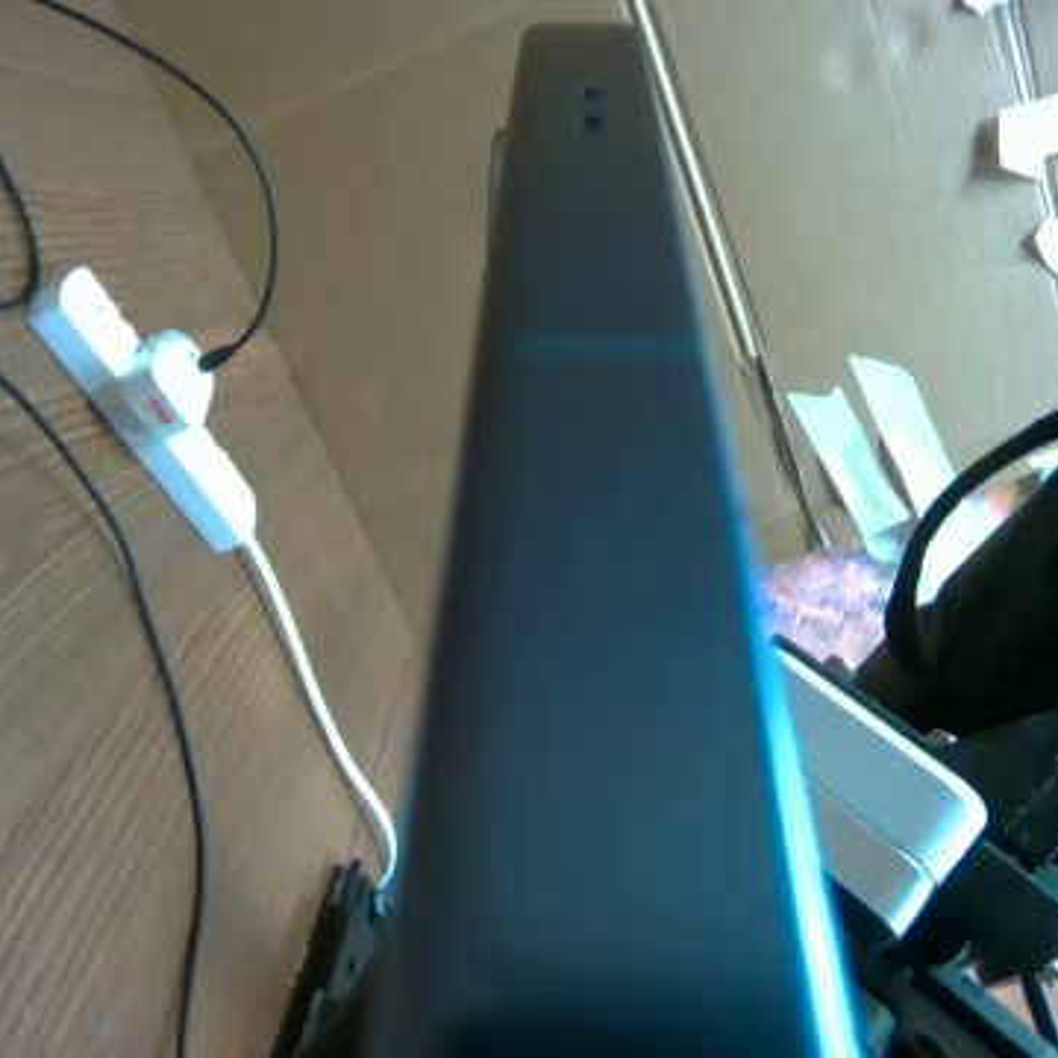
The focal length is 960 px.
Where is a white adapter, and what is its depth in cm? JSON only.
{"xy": [139, 377], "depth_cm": 57.0}
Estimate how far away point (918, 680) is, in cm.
23.0
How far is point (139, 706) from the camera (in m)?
0.51
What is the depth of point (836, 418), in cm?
97.1
